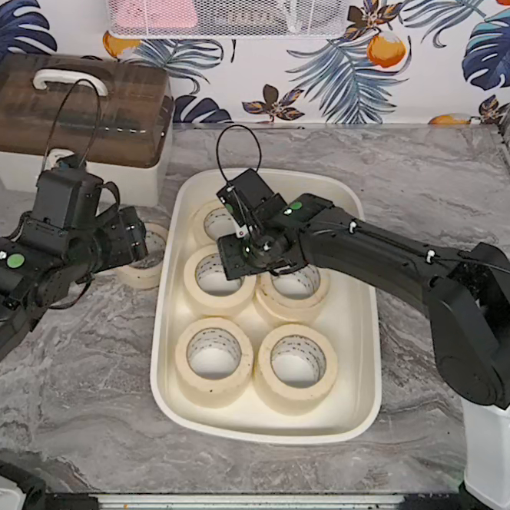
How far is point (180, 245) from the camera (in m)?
1.007
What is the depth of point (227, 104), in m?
1.223
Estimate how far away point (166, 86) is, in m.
1.029
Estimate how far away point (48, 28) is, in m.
1.084
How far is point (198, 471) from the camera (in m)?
0.812
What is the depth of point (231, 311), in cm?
93.9
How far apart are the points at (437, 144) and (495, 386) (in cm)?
77.6
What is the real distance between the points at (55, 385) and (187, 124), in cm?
62.0
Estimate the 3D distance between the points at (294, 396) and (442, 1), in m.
0.728
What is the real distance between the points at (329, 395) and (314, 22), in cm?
57.4
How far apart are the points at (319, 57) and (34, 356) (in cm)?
75.7
